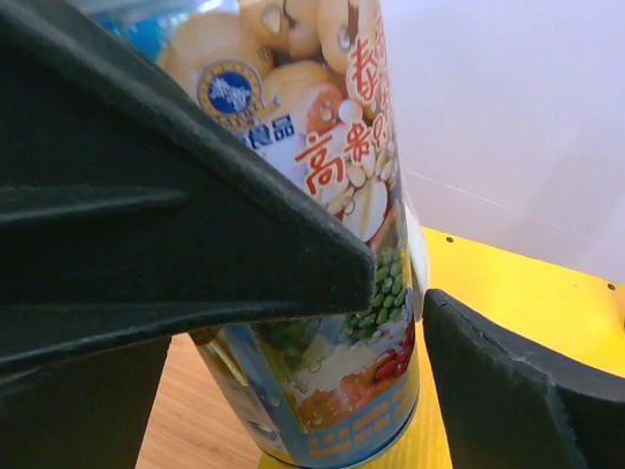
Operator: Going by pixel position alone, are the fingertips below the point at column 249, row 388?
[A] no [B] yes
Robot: [A]
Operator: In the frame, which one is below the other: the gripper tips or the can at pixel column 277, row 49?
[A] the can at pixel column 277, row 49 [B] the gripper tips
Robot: [B]
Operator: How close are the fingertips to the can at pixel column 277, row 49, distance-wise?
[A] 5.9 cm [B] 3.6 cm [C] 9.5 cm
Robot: [C]
